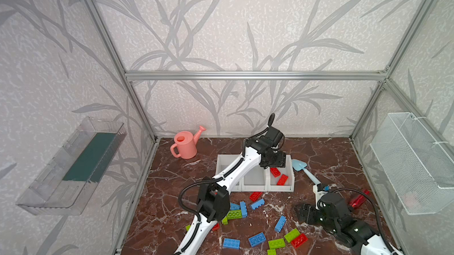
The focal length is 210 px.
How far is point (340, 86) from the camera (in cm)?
103.6
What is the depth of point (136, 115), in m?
1.10
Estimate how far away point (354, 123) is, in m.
1.20
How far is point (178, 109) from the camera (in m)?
1.13
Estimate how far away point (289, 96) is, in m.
1.07
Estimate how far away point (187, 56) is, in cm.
91.7
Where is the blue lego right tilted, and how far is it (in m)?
(282, 220), 0.879 m
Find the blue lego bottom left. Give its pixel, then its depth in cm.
(228, 243), 83.5 cm
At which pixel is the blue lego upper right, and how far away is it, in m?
(261, 202), 0.938 m
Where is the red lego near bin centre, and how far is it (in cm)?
(255, 196), 96.0 cm
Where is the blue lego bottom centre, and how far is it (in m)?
(255, 240), 0.837 m
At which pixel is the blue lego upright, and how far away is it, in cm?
(242, 205), 93.5 cm
